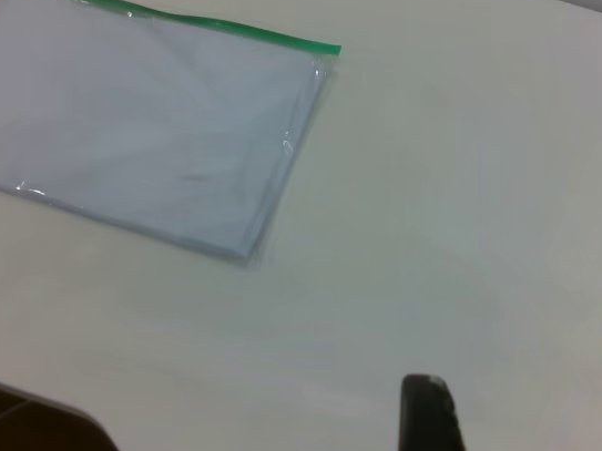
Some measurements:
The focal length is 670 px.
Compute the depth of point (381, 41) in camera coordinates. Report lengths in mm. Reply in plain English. Point (381, 41) is at a depth of 643 millimeters.
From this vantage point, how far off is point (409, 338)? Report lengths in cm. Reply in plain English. The distance from the camera to point (409, 338) is 48.7 centimeters.
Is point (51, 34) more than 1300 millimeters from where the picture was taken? Nope
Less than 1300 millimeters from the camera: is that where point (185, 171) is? Yep
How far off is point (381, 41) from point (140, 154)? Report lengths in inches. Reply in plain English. In the real scene, point (140, 154) and point (381, 41) are separated by 10.0 inches, point to point.
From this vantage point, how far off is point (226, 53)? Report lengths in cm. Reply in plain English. The distance from the camera to point (226, 53) is 61.7 centimeters.
